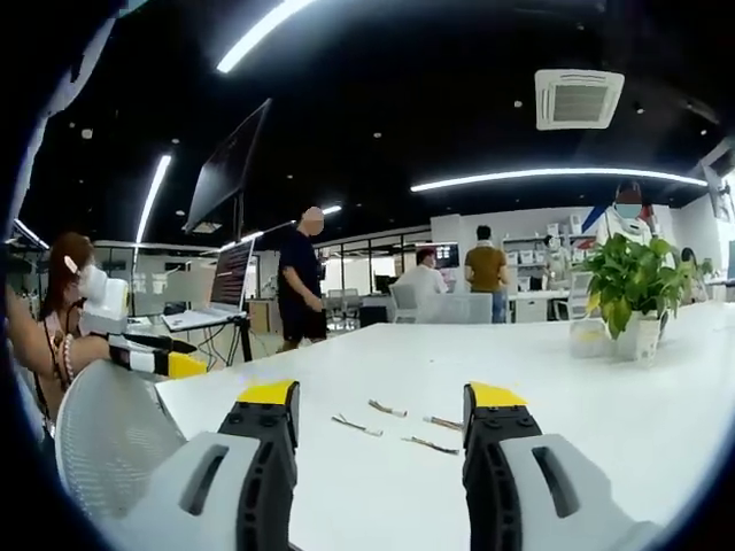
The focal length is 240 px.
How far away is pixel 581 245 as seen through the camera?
399.5 cm

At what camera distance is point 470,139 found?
8.332 feet

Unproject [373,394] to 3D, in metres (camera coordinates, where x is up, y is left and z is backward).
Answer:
(-0.237, 0.007, -0.460)

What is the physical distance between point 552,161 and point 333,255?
5.427 meters

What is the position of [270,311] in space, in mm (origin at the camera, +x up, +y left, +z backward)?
(-677, 2234, -4716)

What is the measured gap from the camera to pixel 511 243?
489.3 cm

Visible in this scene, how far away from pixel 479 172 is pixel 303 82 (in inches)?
118.44

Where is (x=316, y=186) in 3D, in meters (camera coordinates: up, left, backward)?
(1.594, 1.039, -3.857)

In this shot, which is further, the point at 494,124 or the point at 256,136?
the point at 494,124

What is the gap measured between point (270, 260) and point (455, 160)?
4792mm

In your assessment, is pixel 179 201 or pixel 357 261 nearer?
pixel 179 201

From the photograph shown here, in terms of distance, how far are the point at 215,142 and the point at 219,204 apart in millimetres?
2481

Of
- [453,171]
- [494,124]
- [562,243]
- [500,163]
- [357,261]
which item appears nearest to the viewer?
[494,124]

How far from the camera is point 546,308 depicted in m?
2.398

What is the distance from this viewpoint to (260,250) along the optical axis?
18.699 feet

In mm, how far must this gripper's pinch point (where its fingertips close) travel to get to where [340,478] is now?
202

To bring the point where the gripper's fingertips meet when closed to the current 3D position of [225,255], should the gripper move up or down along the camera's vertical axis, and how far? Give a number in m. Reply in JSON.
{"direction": "up", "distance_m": 0.154}

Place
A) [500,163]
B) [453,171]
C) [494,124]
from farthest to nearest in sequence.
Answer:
[453,171] > [500,163] > [494,124]

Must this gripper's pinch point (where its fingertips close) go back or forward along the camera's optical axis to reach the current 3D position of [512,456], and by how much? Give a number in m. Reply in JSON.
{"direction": "back", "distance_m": 0.080}

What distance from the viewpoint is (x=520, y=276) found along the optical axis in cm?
470.7

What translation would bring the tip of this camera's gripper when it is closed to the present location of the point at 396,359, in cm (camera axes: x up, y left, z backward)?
(-18.2, -4.7, -55.8)

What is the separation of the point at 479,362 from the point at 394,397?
0.288 m

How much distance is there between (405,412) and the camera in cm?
36.8

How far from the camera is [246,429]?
0.206 ft

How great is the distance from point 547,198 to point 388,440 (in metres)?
5.748

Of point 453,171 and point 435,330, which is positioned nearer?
point 435,330

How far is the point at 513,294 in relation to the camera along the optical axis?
2762 millimetres
